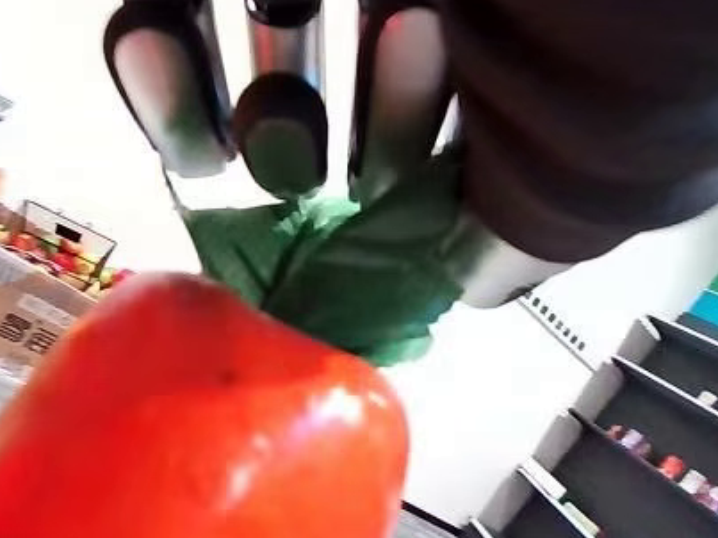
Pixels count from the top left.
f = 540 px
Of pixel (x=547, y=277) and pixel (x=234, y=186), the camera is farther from pixel (x=234, y=186).
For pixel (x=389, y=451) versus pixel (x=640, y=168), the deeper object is pixel (x=389, y=451).
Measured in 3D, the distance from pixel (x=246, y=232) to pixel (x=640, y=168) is 7.2 centimetres.
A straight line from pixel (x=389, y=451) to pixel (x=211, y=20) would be 8.5 centimetres long.
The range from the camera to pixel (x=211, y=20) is 9.5 centimetres.
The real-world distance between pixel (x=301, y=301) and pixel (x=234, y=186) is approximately 4.7 centimetres.
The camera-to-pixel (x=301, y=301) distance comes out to 10.2 centimetres.
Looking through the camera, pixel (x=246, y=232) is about 10.9 centimetres away.
